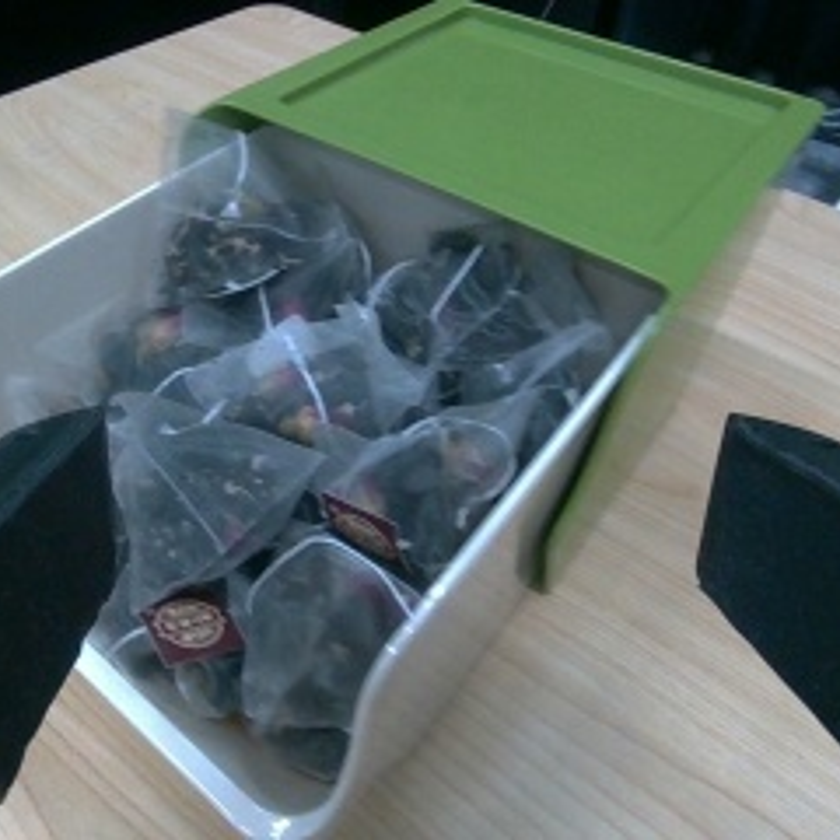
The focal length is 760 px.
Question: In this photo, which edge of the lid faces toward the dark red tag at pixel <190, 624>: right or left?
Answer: left

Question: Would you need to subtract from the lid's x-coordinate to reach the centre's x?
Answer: yes

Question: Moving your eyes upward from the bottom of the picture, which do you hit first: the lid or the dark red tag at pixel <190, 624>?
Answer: the dark red tag

